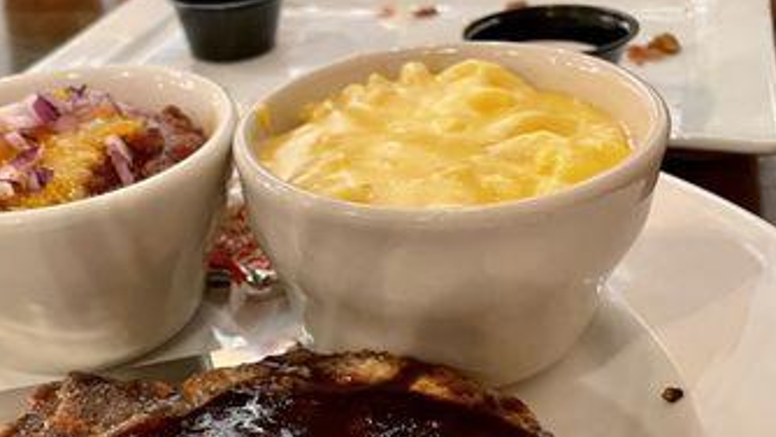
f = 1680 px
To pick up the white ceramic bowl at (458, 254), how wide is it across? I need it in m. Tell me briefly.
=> Around 0.085 metres across.
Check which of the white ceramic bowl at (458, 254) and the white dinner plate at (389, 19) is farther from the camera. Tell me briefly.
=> I think the white dinner plate.
